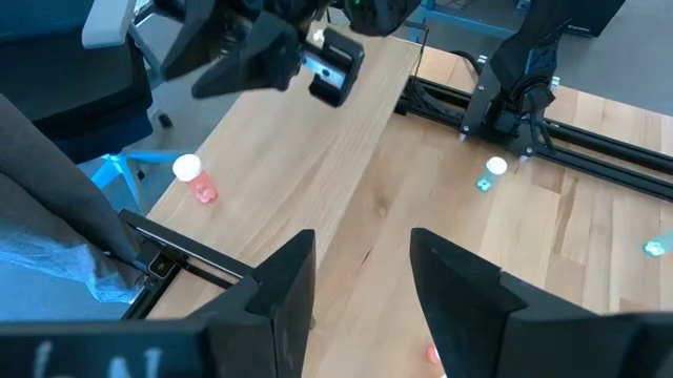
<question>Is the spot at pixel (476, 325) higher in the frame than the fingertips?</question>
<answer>No.</answer>
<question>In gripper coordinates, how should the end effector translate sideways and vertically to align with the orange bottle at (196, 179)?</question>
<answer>To line the gripper up with the orange bottle at (196, 179) in its own frame, it should move 15.1 cm left and 5.7 cm down.</answer>
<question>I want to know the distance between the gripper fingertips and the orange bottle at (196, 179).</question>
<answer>The separation between the fingertips and the orange bottle at (196, 179) measures 27.7 cm.</answer>
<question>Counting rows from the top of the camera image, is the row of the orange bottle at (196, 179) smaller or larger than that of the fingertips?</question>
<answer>The row number is smaller for the orange bottle at (196, 179).</answer>
